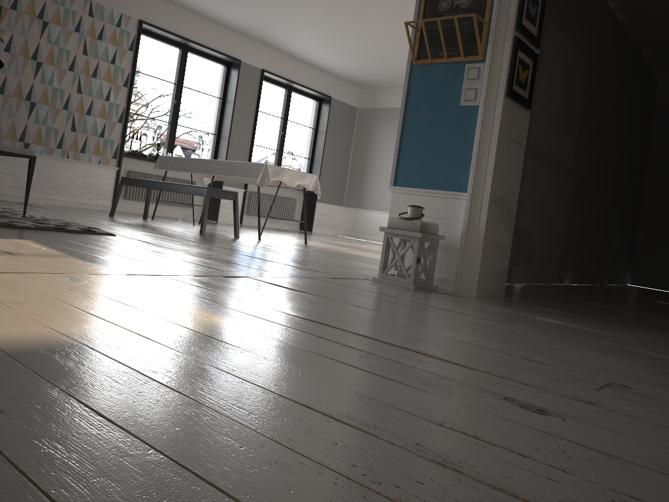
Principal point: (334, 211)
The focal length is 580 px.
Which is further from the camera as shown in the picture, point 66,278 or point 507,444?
point 66,278

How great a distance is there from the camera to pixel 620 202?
7.36 meters

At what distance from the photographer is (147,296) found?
1849 millimetres

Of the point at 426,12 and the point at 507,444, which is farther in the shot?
the point at 426,12

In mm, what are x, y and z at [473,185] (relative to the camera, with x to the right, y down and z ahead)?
(813, -153, 3384)

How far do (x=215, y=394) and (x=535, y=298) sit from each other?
3228 millimetres

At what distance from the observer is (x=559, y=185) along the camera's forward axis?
553 centimetres

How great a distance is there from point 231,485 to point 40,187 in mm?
7294

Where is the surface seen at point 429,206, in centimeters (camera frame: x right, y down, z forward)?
(59, -3, 361)

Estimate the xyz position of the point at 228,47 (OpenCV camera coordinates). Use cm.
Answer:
(-166, -257, 905)

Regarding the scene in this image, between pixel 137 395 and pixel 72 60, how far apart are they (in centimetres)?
726

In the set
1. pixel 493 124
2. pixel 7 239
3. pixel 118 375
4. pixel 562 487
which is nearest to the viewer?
pixel 562 487

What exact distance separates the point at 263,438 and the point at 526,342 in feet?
4.66

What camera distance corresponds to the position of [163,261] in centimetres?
285

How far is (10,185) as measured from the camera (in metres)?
6.80

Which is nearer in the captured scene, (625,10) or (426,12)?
(426,12)

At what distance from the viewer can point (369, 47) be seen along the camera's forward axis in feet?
29.0

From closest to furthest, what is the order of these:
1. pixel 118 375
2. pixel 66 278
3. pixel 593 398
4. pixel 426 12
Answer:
pixel 118 375 → pixel 593 398 → pixel 66 278 → pixel 426 12

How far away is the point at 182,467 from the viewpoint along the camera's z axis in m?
0.72

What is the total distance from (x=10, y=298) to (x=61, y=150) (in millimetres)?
6311

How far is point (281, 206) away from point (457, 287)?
7.46 meters

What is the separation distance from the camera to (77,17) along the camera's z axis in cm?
721

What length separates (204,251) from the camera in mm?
3783
